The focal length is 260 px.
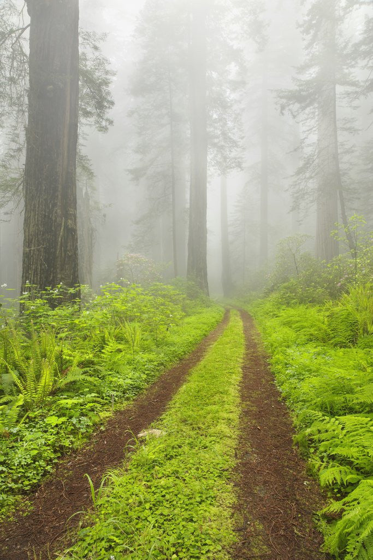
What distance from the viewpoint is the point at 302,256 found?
13656 millimetres

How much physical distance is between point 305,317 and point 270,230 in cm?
2014

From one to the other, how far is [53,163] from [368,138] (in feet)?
113

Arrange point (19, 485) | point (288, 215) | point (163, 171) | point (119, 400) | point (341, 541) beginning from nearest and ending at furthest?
point (341, 541) → point (19, 485) → point (119, 400) → point (163, 171) → point (288, 215)

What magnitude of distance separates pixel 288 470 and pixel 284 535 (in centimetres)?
67

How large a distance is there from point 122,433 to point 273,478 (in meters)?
1.62

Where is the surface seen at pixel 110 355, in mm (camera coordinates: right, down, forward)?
(-1304, 1290, 4371)

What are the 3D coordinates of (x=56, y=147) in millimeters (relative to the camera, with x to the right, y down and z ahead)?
(-2962, -3018, 5840)

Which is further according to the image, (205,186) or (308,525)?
(205,186)

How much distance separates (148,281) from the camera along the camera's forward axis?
15367 millimetres

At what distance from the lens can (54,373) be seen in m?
3.64

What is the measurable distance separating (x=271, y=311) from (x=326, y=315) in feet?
11.3

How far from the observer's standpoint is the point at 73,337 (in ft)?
15.4

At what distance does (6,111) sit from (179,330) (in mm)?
9809

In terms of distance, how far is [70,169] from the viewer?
6.06 meters

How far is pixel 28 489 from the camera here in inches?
83.8

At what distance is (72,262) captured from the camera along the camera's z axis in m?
5.97

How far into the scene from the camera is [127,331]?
523 centimetres

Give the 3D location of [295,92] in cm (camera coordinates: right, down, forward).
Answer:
(536, -926, 1265)

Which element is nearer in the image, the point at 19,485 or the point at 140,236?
the point at 19,485

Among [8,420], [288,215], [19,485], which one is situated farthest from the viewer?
[288,215]

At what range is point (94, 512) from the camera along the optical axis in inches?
73.3

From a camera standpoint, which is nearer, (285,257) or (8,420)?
(8,420)
